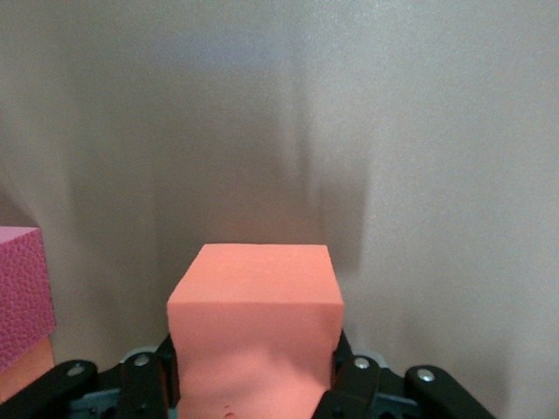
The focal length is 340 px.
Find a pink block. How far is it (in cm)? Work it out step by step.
Location: (26, 303)
Endpoints: (27, 228), (27, 352)
Span in the image = 352 - 228 = 124 px
True span ≈ 6.2 cm
Distance = focal length * true span / span in the image = 340 * 6.2 / 124 = 17.0 cm
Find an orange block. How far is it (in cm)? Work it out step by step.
Location: (255, 310)
Endpoints: (170, 331), (340, 331)
Span in the image = 340 - 170 = 170 px
True span ≈ 5.9 cm
Distance = focal length * true span / span in the image = 340 * 5.9 / 170 = 11.8 cm
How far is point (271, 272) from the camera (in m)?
0.138
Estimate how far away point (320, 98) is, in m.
0.154
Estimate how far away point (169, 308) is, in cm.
11.6
